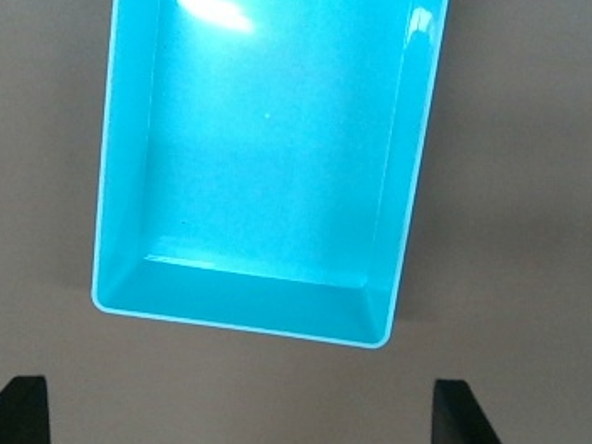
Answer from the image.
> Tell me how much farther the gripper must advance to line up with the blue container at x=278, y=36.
0.424 m.
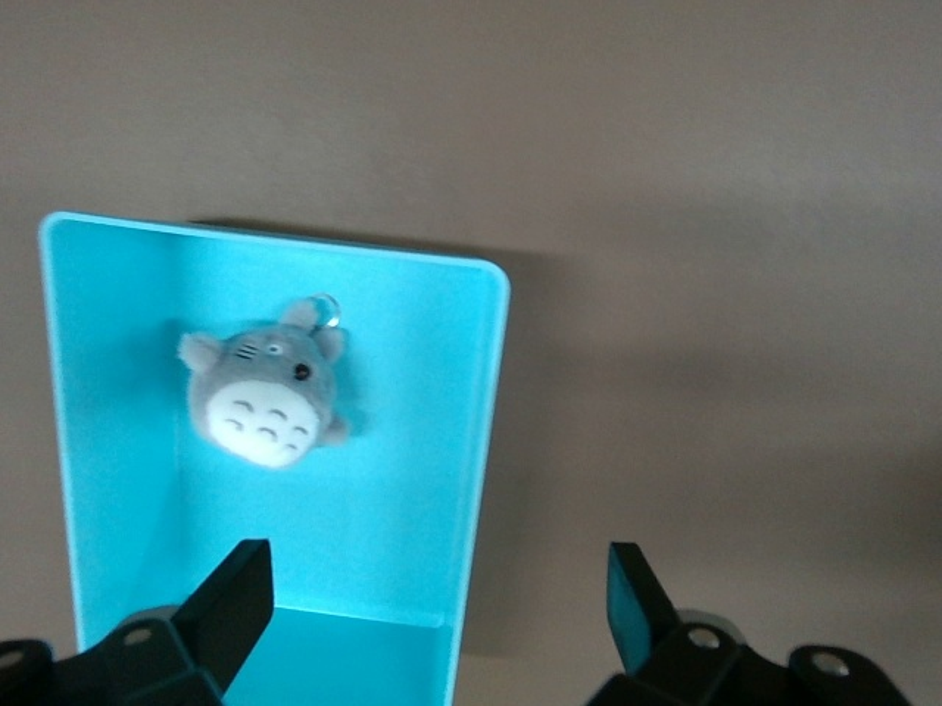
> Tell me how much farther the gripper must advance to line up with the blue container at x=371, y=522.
0.270 m.
